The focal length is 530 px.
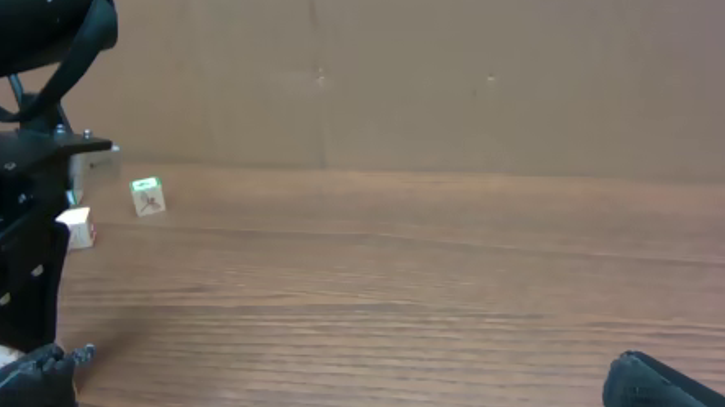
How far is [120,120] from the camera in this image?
69.2 centimetres

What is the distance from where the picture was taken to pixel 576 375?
343 millimetres

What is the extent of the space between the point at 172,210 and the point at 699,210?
0.542 m

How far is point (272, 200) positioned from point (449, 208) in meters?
0.192

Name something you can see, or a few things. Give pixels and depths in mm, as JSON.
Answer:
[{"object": "brown wall", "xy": [522, 22], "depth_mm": 545}]

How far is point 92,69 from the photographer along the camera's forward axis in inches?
26.18

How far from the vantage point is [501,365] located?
354 mm

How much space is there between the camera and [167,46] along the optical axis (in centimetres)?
63.0

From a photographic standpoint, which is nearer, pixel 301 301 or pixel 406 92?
pixel 301 301

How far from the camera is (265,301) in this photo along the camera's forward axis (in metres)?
0.425

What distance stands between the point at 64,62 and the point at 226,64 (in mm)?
397

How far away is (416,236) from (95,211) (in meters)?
0.353

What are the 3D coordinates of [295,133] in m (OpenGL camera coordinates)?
(-0.083, 0.087, -0.649)

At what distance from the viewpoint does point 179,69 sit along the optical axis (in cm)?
64.1

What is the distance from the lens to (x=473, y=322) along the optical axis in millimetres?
393

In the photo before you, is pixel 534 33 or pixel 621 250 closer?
pixel 621 250

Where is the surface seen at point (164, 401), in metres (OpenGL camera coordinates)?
(-0.126, -0.125, -0.338)

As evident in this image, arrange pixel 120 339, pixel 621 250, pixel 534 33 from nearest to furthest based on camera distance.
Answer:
pixel 120 339 < pixel 621 250 < pixel 534 33
